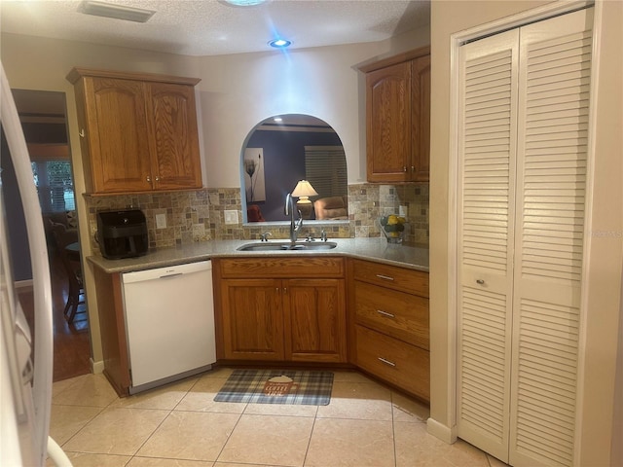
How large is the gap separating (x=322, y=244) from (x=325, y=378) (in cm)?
100

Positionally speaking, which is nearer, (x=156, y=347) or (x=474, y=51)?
(x=474, y=51)

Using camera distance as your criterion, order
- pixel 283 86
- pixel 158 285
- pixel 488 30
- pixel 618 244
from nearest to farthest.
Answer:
pixel 618 244 → pixel 488 30 → pixel 158 285 → pixel 283 86

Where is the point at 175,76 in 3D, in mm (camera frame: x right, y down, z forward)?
(-1015, -1175, 3217)

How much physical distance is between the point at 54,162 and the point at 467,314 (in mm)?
6027

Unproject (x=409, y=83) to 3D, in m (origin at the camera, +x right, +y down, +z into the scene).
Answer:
(0.62, -0.96, 2.74)

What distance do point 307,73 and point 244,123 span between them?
2.11 ft

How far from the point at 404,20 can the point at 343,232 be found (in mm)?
1587

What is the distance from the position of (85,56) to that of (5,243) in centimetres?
289

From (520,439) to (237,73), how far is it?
10.3ft

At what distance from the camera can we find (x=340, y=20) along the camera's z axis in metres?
2.81

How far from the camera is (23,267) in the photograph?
2.10 m

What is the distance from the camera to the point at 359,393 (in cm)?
280

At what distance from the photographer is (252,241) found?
3.56 metres

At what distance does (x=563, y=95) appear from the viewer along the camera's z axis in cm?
169

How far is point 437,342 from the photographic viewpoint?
2.27 m

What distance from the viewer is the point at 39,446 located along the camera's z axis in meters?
0.76

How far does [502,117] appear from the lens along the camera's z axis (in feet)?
6.19

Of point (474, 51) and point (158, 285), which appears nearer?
point (474, 51)

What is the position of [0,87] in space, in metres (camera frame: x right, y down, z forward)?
(-0.49, -0.23, 0.68)

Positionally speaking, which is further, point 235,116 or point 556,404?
point 235,116

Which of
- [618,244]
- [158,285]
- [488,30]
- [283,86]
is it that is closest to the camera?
[618,244]

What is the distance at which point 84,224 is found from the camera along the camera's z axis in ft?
10.2
